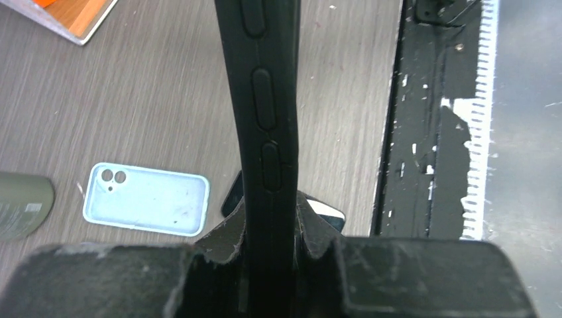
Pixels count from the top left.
### For my lab report, what is the width of the light blue case at column 157, row 201?
roughly 3.0 in

### Measure the light blue case at column 157, row 201 for me, longest side.
roughly 6.2 in

